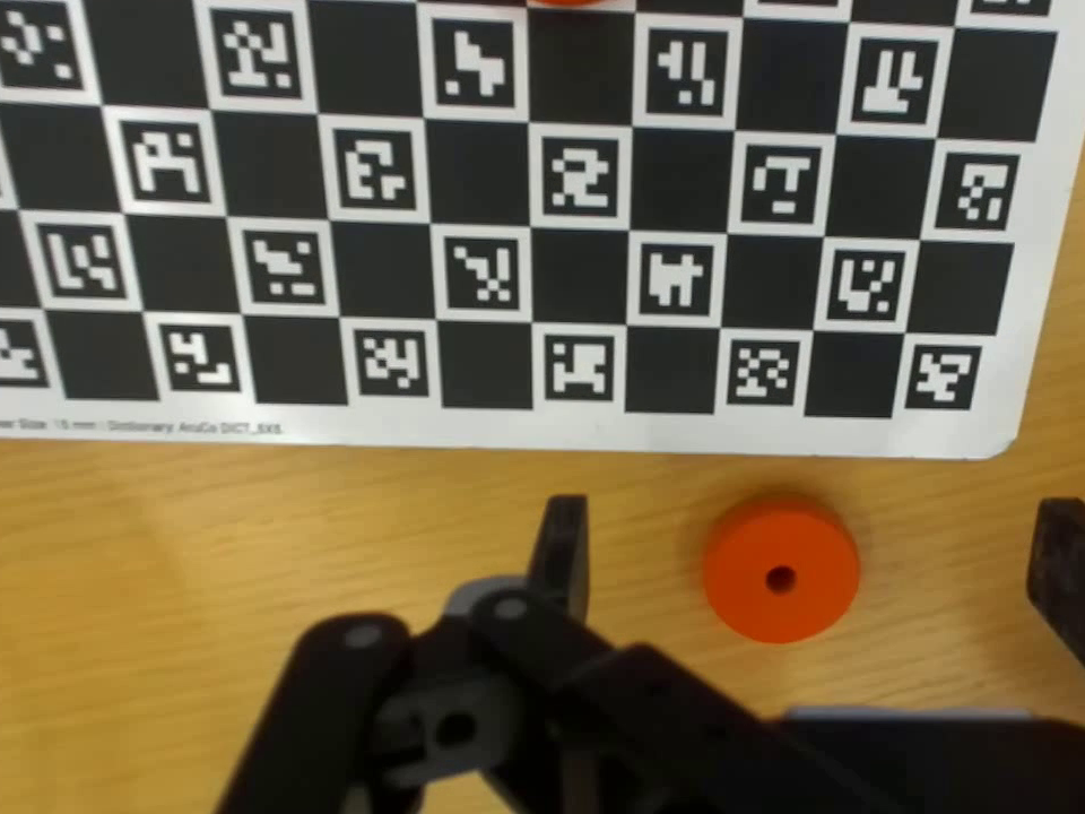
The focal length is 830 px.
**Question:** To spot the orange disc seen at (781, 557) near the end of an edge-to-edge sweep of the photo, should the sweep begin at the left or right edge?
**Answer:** left

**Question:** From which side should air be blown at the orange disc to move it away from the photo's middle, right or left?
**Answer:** left

